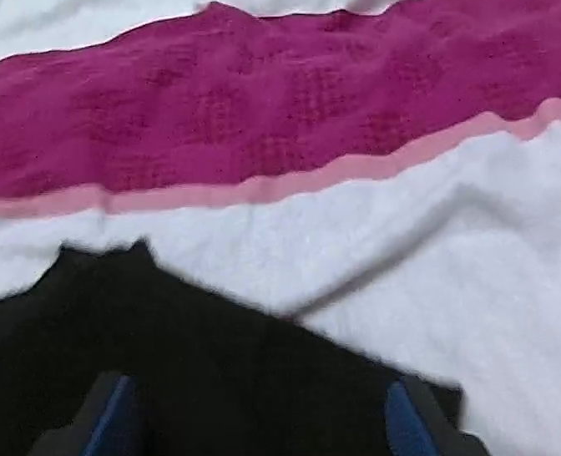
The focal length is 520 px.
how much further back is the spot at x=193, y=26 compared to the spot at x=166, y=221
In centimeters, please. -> 11.2 centimetres
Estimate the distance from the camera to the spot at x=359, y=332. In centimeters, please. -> 17.3 centimetres
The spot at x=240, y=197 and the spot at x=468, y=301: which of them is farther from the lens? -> the spot at x=240, y=197
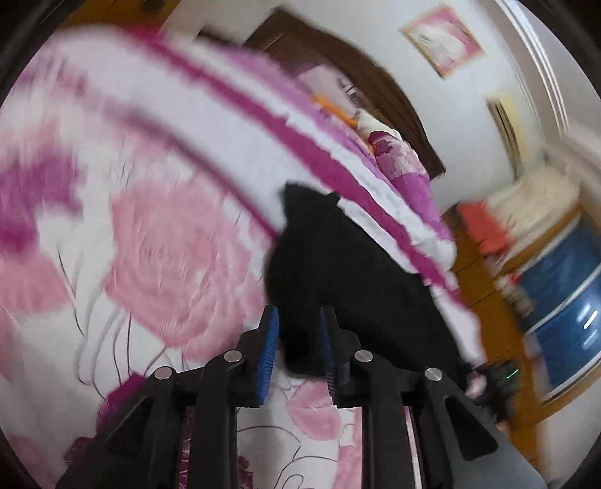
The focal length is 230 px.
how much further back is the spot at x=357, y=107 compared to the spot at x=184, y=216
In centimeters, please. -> 150.2 centimetres
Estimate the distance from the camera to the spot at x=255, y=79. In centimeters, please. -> 63.5 centimetres
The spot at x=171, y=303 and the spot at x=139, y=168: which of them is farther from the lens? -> the spot at x=139, y=168
